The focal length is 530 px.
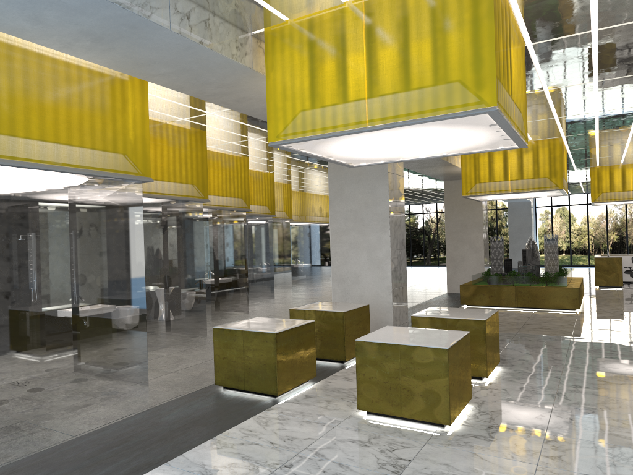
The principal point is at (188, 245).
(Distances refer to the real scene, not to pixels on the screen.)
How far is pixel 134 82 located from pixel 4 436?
249 inches

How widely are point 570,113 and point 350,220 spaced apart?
6639mm

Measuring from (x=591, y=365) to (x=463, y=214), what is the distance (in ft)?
51.2

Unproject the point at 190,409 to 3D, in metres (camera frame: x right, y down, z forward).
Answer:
(0.02, 2.64, 8.47)

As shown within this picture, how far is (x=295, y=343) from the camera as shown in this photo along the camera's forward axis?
30.5ft

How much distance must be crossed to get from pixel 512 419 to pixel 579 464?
1565mm

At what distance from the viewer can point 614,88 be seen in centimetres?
1186

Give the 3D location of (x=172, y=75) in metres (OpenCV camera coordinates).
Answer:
(-0.25, -2.72, 8.43)

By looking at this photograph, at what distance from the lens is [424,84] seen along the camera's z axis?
6.69 metres

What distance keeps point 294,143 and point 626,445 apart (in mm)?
5760

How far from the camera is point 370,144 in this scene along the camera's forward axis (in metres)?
8.33

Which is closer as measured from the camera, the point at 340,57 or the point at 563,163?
the point at 340,57

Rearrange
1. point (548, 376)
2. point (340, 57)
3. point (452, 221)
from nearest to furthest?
point (340, 57) → point (548, 376) → point (452, 221)

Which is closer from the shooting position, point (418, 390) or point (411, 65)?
point (411, 65)

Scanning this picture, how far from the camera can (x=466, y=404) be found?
7.98 metres

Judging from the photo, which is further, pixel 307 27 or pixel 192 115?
pixel 192 115

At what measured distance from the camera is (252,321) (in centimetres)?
1007

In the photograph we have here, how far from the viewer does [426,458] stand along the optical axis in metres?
6.33

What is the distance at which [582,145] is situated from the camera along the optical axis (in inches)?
766

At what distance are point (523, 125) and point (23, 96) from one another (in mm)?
7812

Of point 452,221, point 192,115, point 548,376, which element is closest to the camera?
point 548,376

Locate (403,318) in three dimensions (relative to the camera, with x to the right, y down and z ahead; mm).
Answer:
(5819, 1979, 14254)

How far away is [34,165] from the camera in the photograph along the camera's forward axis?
7899mm
